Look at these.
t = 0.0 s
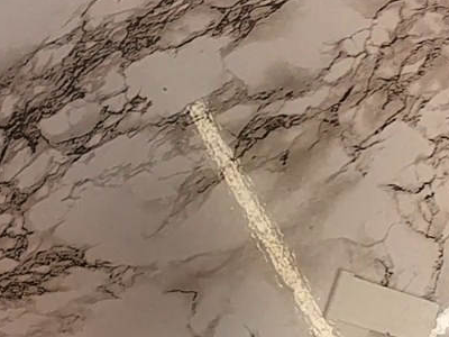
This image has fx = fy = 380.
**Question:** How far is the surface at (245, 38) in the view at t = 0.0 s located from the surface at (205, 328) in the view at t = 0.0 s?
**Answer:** 16.1 centimeters

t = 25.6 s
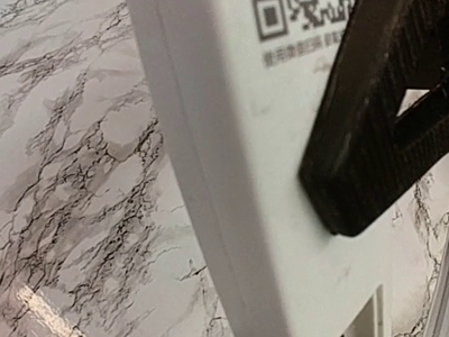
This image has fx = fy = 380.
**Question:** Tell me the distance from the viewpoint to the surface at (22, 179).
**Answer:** 30.1 centimeters

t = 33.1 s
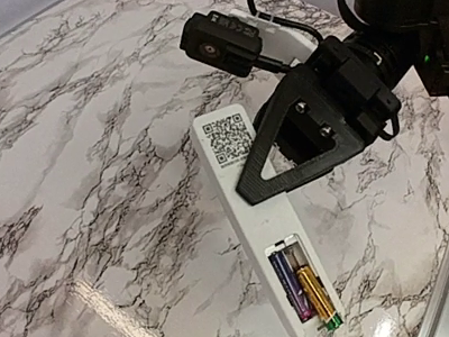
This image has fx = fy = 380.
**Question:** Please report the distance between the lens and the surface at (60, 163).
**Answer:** 39.8 centimeters

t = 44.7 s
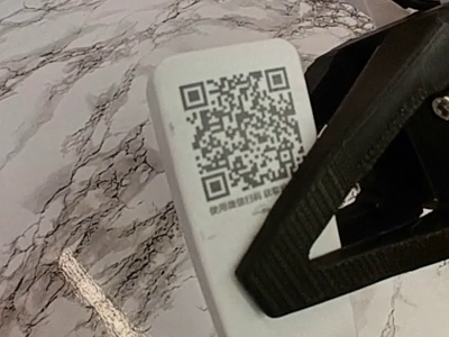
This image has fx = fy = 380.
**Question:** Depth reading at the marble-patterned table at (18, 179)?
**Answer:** 29.4 centimeters

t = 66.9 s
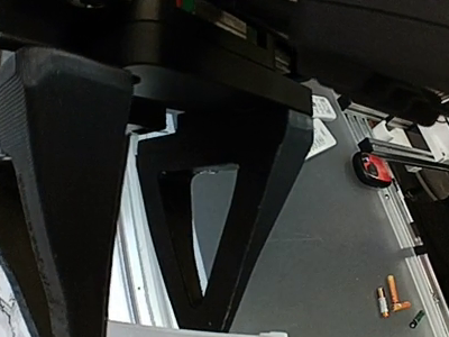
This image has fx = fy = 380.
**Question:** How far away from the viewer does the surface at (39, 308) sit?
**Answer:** 8.3 centimeters

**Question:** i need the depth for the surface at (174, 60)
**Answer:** 7.2 centimeters

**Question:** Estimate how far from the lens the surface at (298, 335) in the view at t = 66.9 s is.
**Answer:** 39.0 centimeters

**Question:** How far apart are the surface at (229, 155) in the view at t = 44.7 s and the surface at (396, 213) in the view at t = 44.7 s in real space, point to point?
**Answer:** 6.0 centimeters

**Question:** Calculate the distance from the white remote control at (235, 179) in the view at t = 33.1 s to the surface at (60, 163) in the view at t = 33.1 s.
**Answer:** 26.2 centimeters

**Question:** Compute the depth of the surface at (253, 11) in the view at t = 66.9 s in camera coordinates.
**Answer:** 8.2 centimeters

